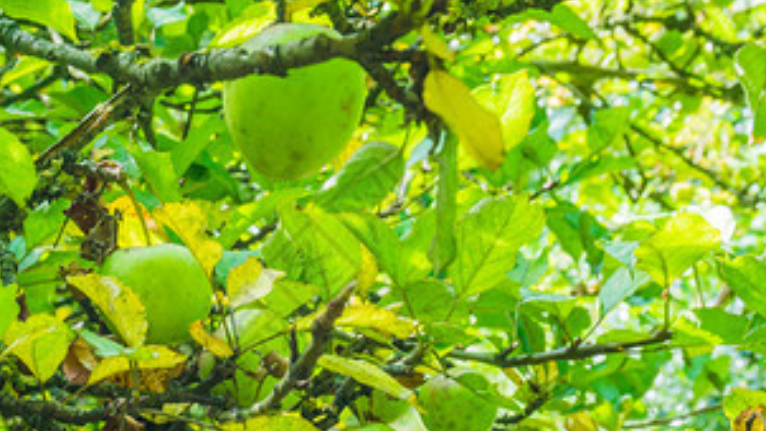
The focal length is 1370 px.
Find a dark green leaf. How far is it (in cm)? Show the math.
Position in the image: (445, 206)
Endpoints: (442, 272), (450, 133)
Apparent size = √((450 − 442)² + (272 − 133)²) = 139 px
True size ≈ 6.6 cm
Depth = focal length × true size / apparent size = 1370 × 6.6 / 139 = 65.1 cm
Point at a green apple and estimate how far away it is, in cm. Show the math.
Position in the image: (295, 110)
Endpoints: (252, 168), (336, 34)
Apparent size = √((336 − 252)² + (168 − 34)²) = 158 px
True size ≈ 8.4 cm
Depth = focal length × true size / apparent size = 1370 × 8.4 / 158 = 72.8 cm
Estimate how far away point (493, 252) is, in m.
0.865
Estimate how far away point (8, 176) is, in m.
0.885
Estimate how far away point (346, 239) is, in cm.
81.2
